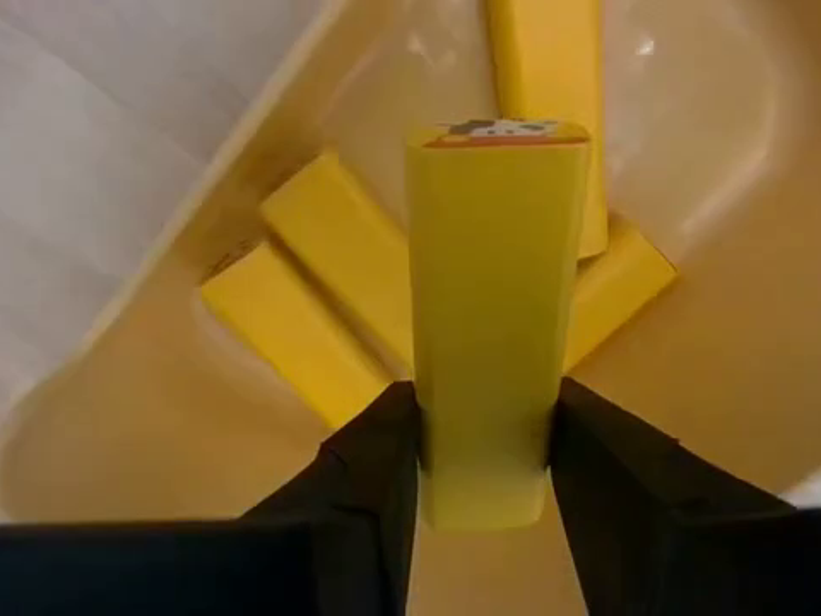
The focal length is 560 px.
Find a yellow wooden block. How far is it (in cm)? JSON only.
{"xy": [495, 185], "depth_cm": 6.9}
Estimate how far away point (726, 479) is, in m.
0.066
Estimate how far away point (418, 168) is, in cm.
6.9
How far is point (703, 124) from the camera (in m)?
0.156
